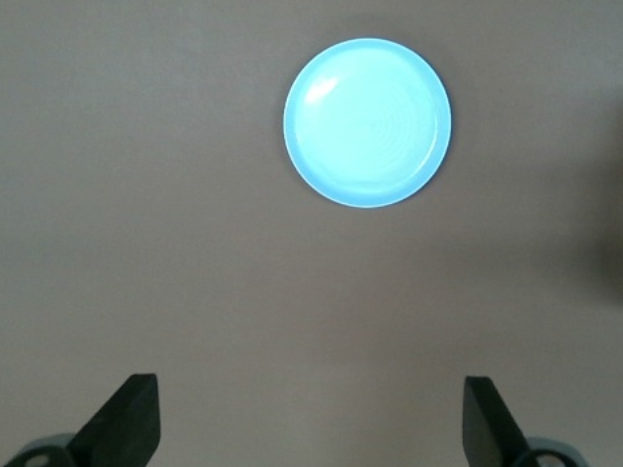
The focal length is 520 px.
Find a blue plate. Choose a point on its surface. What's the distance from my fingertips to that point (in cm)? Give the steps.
Where the fingertips would meet: pixel (310, 405), depth ~ 16.4 cm
Blue plate: pixel (367, 123), depth ~ 58.6 cm
Forward = object depth - fingertip depth = 58.6 - 16.4 = 42.2 cm
Right of the fingertips ~ 3.8 cm
Down from the fingertips ~ -16.0 cm
Straight-line distance = sqrt(forward**2 + right**2 + down**2) = sqrt(42.2**2 + 3.8**2 + (-16.0)**2) = 45.3 cm
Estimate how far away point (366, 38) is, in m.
0.573
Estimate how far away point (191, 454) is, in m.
0.687
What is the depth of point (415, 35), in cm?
56.9
